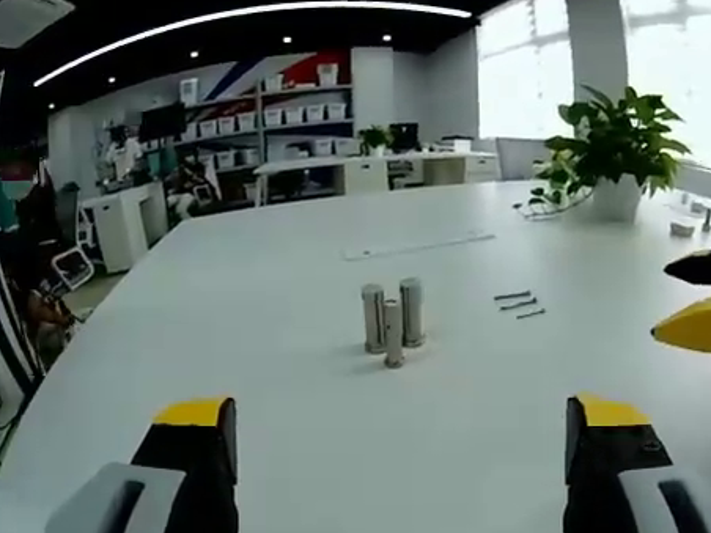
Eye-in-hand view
Measured from the camera, the farther of the spot at pixel (147, 93) and the spot at pixel (274, 279) is the spot at pixel (147, 93).
The depth of the spot at pixel (361, 486) is 0.18 m.
Measured from the camera, the closer of the spot at pixel (378, 117) and the spot at pixel (452, 57) is the spot at pixel (452, 57).
As for the spot at pixel (375, 257) and the spot at pixel (590, 10), the farther away is the spot at pixel (590, 10).
A string stretched from the spot at pixel (452, 57) to the spot at pixel (361, 486) would measure 5.72 m.
